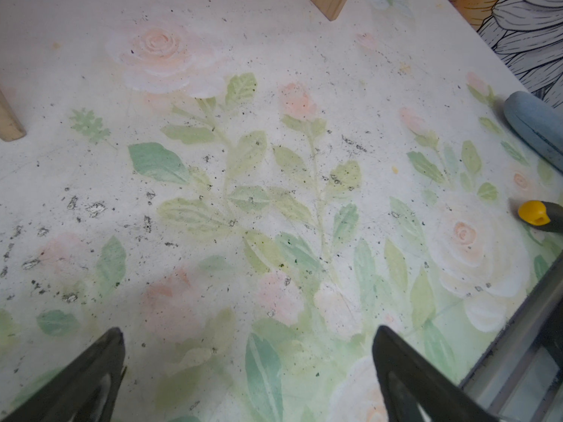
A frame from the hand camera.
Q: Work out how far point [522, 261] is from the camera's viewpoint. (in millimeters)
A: ~317 mm.
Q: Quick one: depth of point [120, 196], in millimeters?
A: ~176 mm.
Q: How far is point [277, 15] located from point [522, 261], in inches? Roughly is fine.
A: ~15 in.
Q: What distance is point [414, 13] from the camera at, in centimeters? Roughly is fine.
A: ~45 cm.
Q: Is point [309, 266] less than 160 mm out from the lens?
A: No.
